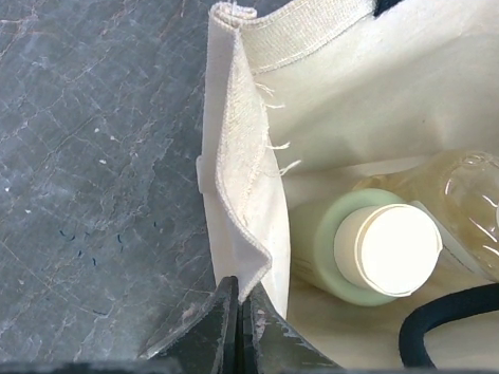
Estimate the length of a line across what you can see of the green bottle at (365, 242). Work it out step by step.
Physical size ~ 6.6 cm
Edges: (363, 189), (369, 305)
Size in pixels = sqrt((369 - 363)**2 + (305 - 189)**2) = 116 px
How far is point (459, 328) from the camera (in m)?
0.277
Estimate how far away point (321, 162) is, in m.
0.330
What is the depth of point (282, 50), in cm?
15.7
